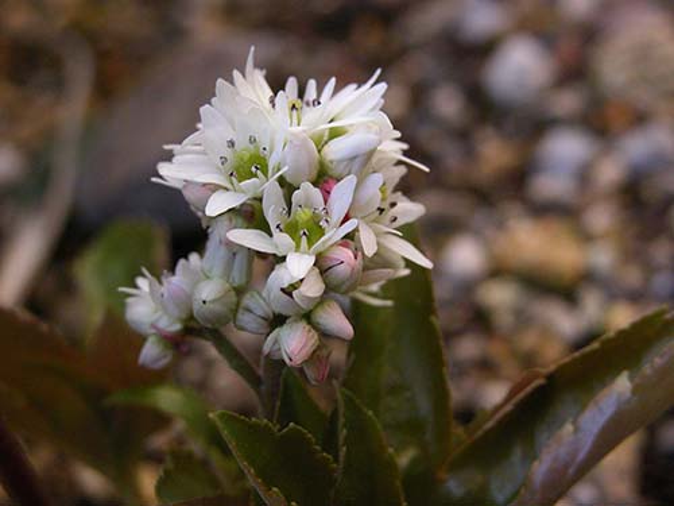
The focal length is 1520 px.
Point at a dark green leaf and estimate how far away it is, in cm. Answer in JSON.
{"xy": [405, 369], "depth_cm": 18.9}
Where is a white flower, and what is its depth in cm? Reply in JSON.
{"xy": [301, 224], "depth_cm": 15.9}
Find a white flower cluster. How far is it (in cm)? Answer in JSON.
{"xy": [285, 217], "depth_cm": 15.9}
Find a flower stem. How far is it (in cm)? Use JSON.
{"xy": [232, 356], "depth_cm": 17.1}
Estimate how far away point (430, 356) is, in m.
0.187
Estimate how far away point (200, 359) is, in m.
0.278
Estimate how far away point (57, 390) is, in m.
0.207
